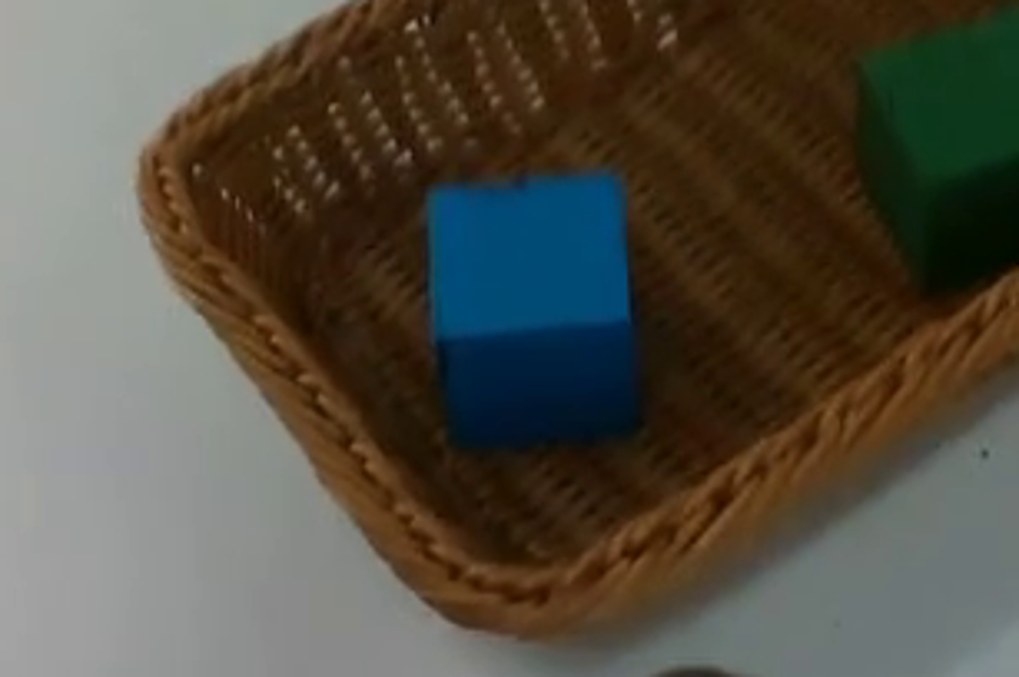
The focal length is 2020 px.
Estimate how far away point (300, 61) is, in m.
0.556
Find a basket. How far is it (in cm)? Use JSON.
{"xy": [658, 24], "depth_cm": 61.1}
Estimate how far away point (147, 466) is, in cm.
55.6
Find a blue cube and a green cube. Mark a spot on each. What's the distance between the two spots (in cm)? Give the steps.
Blue cube: at (532, 273), depth ≈ 50.7 cm
Green cube: at (980, 127), depth ≈ 52.2 cm
Difference in the image plane ≈ 12.1 cm
Depth difference = 52.2 − 50.7 = 1.5 cm
Distance = √(difference in the image plane² + depth difference²) = √(12.1² + 1.5²) = 12.2 cm
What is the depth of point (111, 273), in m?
0.600
